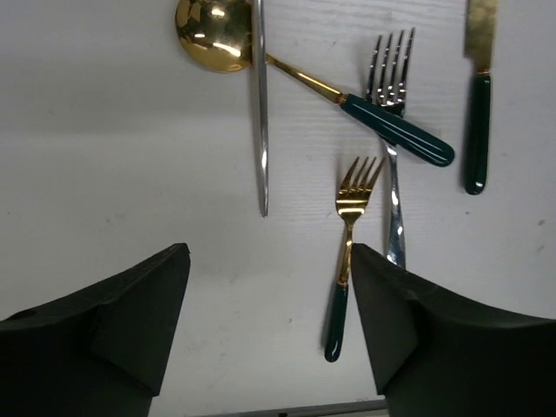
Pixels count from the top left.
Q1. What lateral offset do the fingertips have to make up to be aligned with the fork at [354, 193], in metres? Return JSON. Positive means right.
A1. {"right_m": 0.057}

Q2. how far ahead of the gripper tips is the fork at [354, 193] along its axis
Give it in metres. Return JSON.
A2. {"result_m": 0.077}

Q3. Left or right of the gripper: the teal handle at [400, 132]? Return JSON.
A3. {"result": "right"}

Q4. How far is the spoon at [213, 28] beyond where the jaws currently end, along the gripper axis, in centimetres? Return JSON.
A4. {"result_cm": 10.4}

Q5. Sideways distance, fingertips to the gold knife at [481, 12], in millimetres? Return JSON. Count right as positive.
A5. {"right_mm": 124}

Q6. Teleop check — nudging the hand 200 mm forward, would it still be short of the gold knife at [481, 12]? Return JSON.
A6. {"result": false}

